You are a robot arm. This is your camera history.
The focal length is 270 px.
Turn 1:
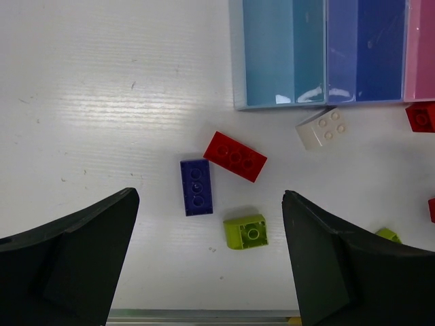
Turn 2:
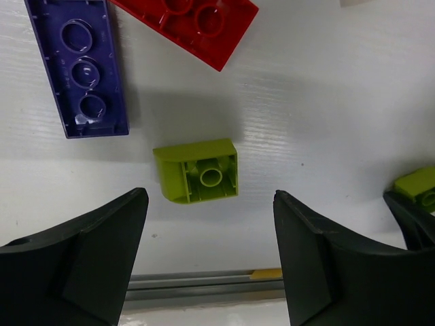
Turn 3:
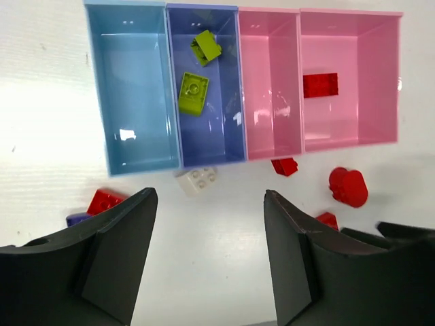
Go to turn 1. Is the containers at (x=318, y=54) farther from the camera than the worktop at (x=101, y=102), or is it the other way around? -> The worktop.
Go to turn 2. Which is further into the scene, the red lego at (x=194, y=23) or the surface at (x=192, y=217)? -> The surface at (x=192, y=217).
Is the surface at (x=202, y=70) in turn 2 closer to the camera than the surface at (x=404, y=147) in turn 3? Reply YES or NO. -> YES.
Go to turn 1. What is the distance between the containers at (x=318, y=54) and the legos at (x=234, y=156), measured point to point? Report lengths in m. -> About 0.126 m.
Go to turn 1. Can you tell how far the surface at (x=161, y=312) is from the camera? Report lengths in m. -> About 0.333 m.
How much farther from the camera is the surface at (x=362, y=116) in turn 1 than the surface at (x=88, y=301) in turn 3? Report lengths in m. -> 0.238 m.
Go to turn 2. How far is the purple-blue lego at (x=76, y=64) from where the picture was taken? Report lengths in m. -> About 0.121 m.
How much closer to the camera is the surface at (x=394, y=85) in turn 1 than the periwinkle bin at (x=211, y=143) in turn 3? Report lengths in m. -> 0.111 m.
